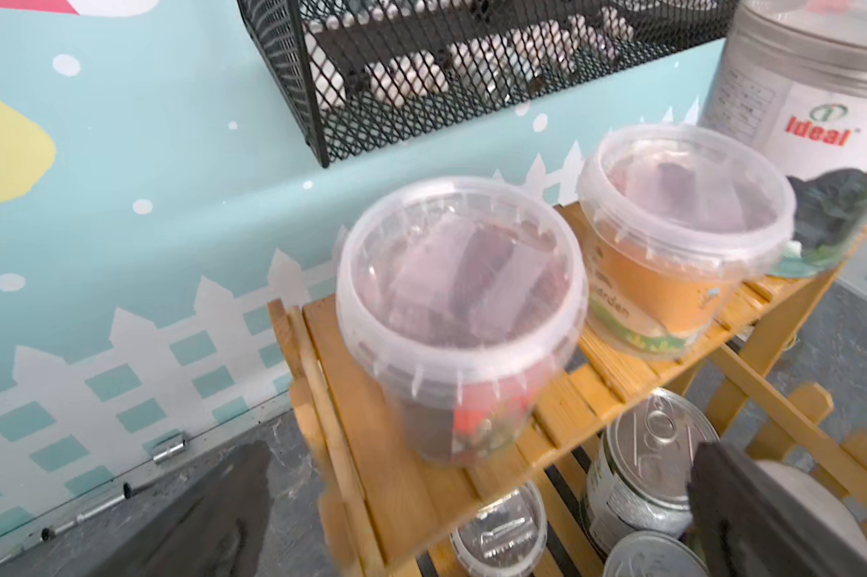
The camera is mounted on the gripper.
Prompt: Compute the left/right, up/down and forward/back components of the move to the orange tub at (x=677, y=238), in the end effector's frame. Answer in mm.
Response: Right: 60 millimetres; up: 25 millimetres; forward: 52 millimetres

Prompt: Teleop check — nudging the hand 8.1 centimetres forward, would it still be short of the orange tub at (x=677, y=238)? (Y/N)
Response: N

